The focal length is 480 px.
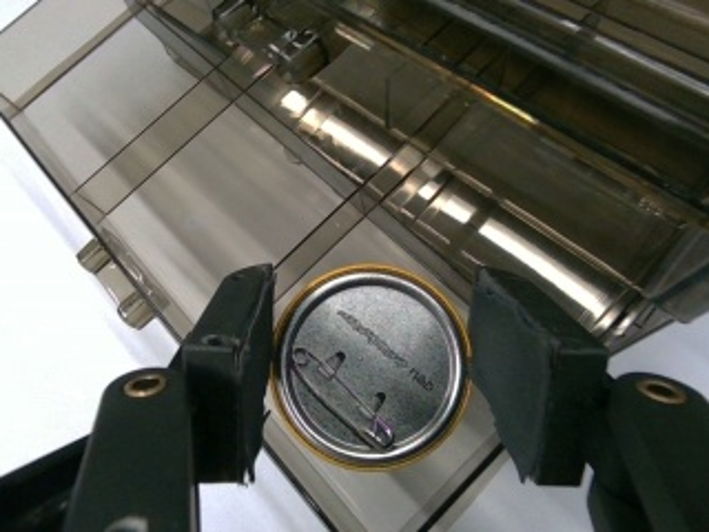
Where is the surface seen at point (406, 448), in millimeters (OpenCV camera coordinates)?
(10, 36, 95)

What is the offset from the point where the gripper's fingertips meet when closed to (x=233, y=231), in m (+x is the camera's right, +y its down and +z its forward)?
(-0.051, -0.021, 0.083)

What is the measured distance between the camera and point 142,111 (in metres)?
0.23

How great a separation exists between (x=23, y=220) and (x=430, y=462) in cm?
20.0

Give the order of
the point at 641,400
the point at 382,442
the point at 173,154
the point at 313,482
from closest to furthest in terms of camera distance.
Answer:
the point at 641,400 < the point at 382,442 < the point at 313,482 < the point at 173,154

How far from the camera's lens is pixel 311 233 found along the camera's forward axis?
0.19 meters

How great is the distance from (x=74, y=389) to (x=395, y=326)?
5.64 inches

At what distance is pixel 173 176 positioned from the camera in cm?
21.0

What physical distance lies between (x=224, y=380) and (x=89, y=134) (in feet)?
0.68

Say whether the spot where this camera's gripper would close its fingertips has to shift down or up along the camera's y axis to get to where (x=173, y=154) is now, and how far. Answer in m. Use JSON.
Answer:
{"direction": "up", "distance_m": 0.058}

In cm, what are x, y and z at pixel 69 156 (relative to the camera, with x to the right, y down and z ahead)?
(-13.6, -5.2, 22.0)

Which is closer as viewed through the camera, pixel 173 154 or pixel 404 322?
pixel 404 322

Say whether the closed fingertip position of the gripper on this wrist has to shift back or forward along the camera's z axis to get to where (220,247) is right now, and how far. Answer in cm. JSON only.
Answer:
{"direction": "forward", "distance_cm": 8.1}

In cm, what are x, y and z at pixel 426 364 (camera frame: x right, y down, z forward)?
(1.4, 1.9, 9.6)

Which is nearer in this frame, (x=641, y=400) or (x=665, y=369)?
(x=641, y=400)

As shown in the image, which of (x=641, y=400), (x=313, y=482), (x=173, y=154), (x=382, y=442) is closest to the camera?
(x=641, y=400)

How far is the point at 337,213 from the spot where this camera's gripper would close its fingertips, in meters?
0.09

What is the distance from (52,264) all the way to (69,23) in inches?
5.92

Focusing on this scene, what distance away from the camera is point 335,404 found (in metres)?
0.10

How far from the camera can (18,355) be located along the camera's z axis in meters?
0.18

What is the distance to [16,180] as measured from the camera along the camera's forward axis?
0.713 feet

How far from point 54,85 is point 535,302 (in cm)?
26.3

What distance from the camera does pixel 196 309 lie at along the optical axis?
18.4cm

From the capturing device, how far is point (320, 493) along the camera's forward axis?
0.510ft

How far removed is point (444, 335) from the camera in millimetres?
97

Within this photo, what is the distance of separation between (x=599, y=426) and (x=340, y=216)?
0.451 feet
